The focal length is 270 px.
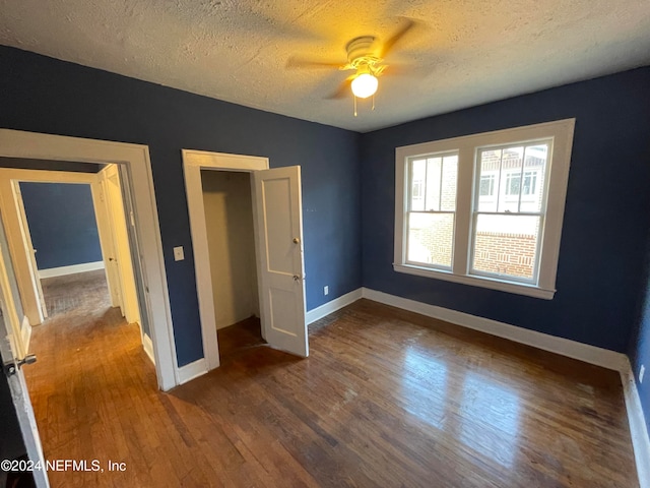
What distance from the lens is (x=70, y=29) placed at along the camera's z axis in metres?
1.44

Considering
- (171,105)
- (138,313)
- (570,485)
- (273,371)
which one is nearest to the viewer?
(570,485)

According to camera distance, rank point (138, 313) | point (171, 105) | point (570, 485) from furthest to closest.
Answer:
1. point (138, 313)
2. point (171, 105)
3. point (570, 485)

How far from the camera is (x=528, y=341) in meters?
2.93

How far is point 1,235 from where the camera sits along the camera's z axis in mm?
3330

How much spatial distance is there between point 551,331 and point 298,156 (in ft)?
11.0

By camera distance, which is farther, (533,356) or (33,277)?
(33,277)

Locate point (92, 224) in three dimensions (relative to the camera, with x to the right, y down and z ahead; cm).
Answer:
(-610, -52, 702)

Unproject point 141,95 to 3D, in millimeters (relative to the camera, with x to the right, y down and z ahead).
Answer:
(-1409, -1143, 2055)

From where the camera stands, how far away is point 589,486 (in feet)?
4.97

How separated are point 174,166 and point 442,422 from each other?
2926 mm

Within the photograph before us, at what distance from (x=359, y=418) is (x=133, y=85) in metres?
3.03

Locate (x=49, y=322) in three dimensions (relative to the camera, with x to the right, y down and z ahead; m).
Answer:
(-3.90, 1.11, 3.79)

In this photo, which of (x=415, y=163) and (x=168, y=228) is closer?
(x=168, y=228)

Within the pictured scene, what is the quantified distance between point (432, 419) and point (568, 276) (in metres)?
1.99

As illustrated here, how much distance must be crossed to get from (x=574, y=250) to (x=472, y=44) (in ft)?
7.12

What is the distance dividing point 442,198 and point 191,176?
2898mm

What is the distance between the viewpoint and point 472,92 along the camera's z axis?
8.30 ft

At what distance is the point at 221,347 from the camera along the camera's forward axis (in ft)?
10.2

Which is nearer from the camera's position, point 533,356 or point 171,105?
point 171,105

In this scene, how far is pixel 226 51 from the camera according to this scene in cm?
171

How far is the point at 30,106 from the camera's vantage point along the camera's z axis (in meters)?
1.64

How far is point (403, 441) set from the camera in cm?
183
